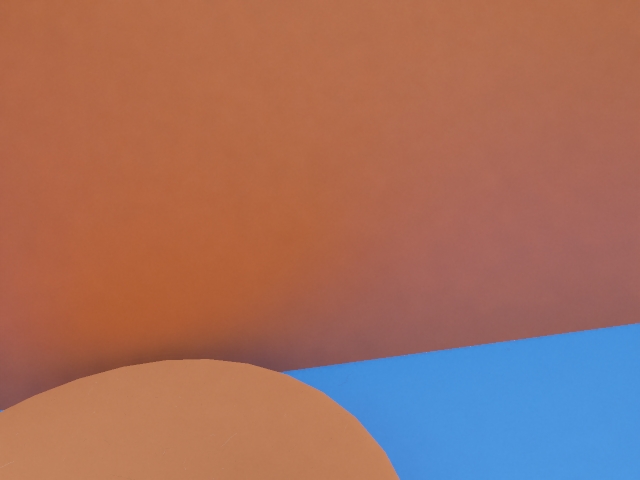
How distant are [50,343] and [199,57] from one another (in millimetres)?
124

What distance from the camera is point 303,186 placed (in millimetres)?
219

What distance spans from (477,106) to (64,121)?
0.120 m

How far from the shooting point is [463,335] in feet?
0.806

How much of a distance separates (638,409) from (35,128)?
19.5 centimetres

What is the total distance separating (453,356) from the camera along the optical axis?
246 mm

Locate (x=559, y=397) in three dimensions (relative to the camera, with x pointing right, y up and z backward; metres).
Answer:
(0.073, -0.048, -0.220)

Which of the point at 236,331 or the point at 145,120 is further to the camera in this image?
the point at 236,331

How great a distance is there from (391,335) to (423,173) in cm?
6.3

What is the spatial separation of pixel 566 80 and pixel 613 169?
0.106 ft

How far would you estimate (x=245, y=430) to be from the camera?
222 millimetres

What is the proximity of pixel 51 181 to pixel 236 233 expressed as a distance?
0.194ft

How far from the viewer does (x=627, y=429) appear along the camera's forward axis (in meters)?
0.204

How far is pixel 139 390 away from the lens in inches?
9.61

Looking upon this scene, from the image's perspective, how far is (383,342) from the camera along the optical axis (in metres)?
0.250

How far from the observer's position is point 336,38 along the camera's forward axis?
0.194 m

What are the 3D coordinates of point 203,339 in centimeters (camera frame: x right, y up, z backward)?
(-4.1, -3.5, -25.4)

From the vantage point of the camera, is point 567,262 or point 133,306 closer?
point 567,262

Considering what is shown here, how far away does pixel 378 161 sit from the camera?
0.213 metres

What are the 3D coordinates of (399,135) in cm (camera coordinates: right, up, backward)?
(2.3, 3.0, -20.8)
